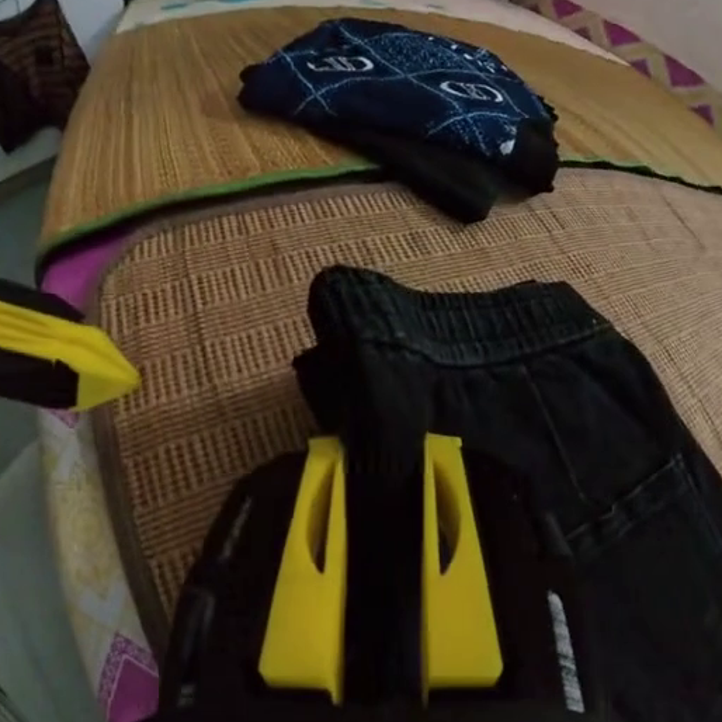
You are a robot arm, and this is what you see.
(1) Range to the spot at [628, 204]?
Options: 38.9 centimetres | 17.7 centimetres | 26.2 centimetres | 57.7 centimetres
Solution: 57.7 centimetres
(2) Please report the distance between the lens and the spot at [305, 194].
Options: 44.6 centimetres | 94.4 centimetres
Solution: 44.6 centimetres
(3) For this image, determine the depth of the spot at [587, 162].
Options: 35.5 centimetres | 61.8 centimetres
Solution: 61.8 centimetres
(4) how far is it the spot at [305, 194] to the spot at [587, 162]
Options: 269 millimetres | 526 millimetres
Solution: 526 millimetres
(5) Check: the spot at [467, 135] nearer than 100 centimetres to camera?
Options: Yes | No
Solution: Yes
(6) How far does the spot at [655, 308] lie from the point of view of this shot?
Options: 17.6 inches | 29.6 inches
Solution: 17.6 inches
